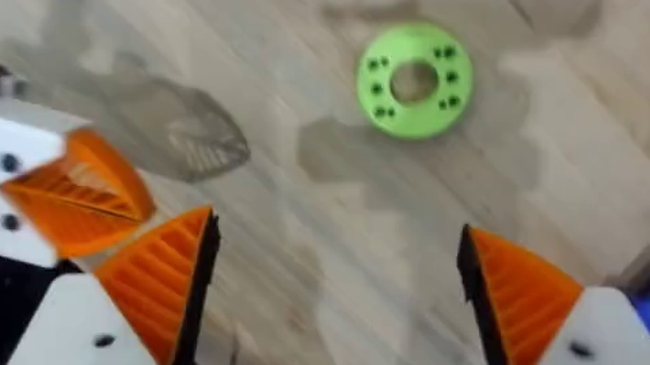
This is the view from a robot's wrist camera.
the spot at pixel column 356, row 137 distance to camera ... 42cm.
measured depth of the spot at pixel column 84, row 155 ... 26cm.
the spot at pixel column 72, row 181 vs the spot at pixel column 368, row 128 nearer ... The spot at pixel column 72, row 181.
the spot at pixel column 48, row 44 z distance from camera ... 43cm.
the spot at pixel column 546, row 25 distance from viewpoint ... 38cm.
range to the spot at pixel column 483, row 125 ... 41cm.
